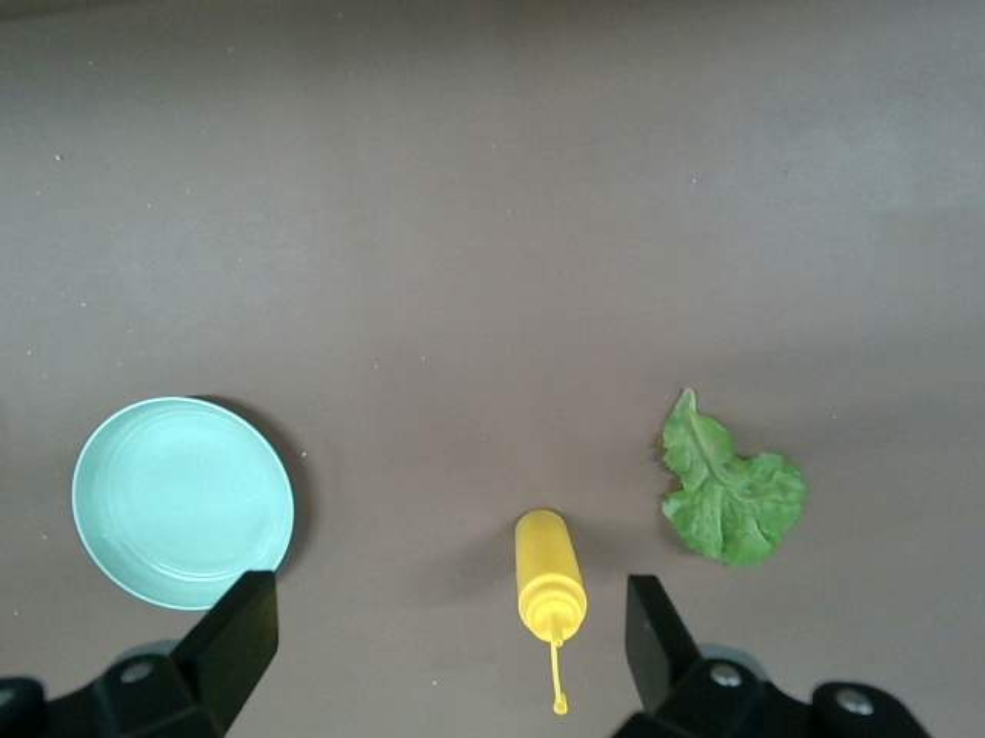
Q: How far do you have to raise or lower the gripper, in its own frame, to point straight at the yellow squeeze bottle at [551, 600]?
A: 12 cm down
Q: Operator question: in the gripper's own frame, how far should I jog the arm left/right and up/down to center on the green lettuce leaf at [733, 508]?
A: 23 cm right, 11 cm down
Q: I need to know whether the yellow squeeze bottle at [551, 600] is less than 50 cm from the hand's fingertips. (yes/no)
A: Yes
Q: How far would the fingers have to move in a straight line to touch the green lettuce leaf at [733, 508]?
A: 44 cm
